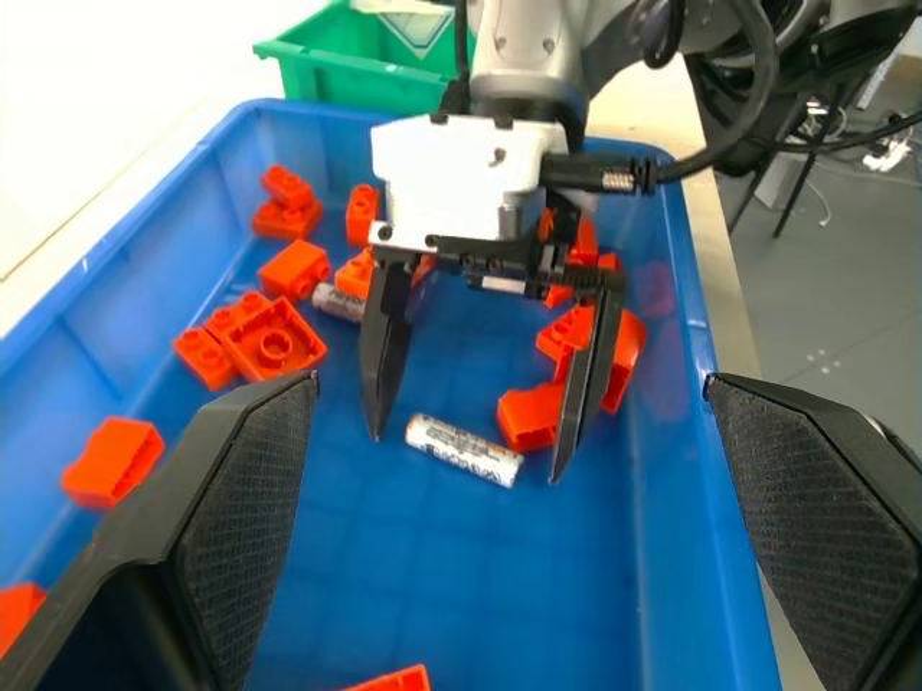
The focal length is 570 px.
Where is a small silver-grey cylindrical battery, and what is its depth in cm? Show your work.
Position in the image: (430, 435)
Opposite edges: (408, 427), (516, 472)
Apparent size = √((516 - 408)² + (472 - 427)²) = 117 px
True size ≈ 4.3 cm
Distance = focal length × true size / apparent size = 570 × 4.3 / 117 = 20.9 cm
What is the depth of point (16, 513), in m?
0.17
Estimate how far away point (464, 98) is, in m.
0.21
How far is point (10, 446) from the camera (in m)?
0.17
